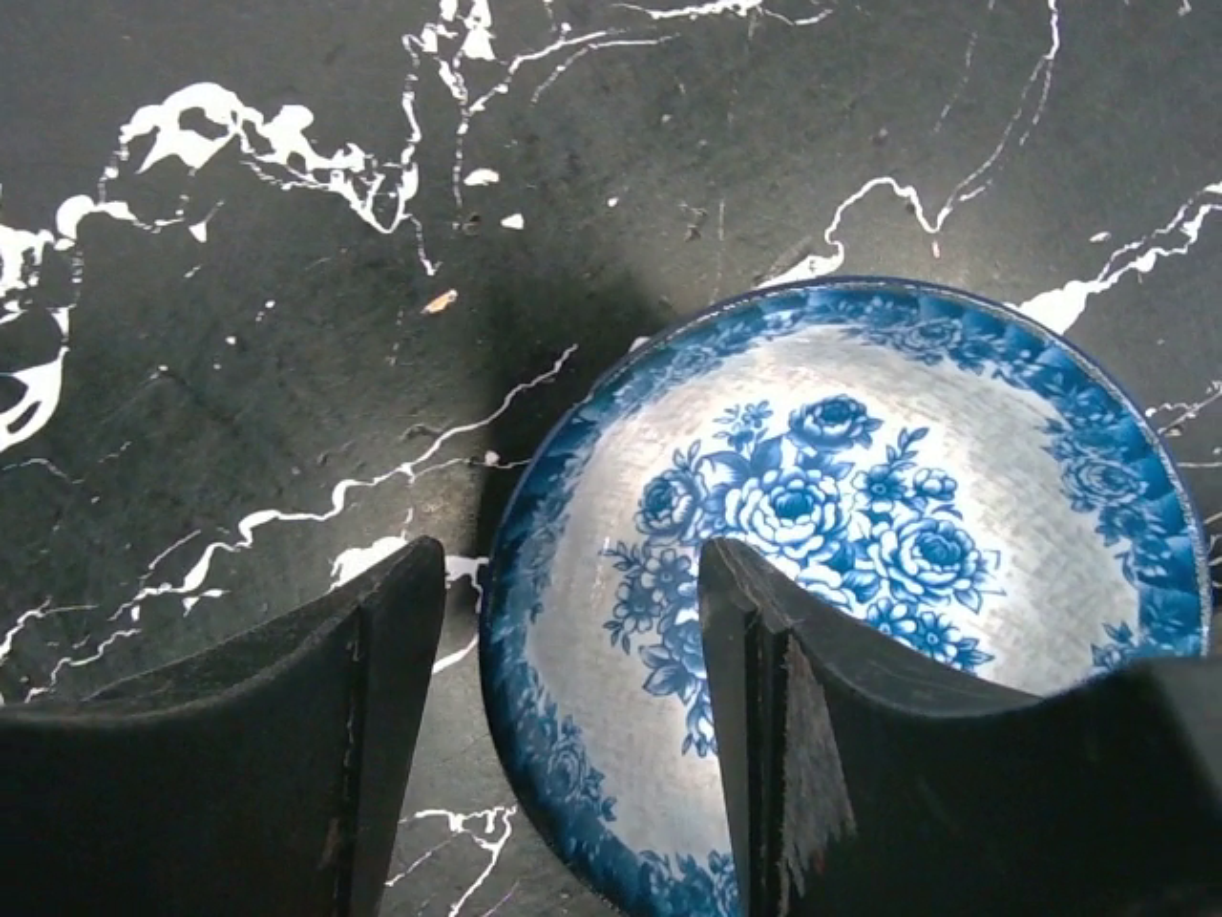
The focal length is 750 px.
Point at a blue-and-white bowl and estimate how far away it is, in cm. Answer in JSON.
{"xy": [913, 447], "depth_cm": 15.3}
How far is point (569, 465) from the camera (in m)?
0.121
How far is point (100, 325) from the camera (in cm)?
17.0
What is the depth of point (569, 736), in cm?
13.8
